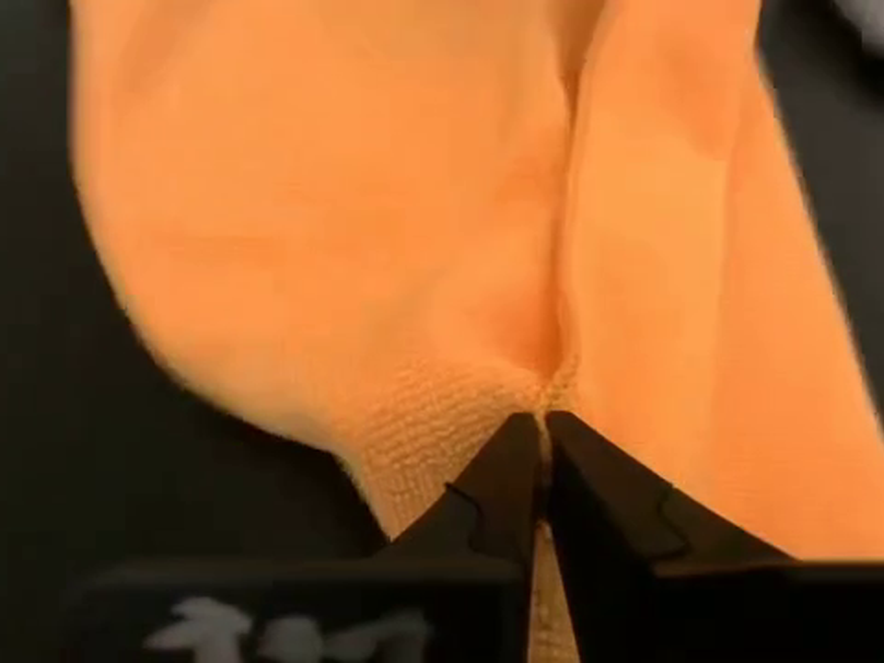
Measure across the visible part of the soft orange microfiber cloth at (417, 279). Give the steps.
Physical size ≈ 19.2 cm
Edge pixels: (113, 279), (827, 279)
Apparent size = 827 - 113 = 714 px
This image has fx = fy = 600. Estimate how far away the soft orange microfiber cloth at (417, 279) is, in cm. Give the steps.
Depth = focal length · physical size / apparent size = 600 · 19.2 / 714 = 16.1 cm
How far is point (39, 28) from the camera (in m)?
0.19
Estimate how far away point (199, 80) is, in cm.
16.4
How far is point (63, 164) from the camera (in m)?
0.17
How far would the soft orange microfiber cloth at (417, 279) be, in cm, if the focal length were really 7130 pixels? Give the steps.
Depth = focal length · physical size / apparent size = 7130 · 19.2 / 714 = 191.7 cm
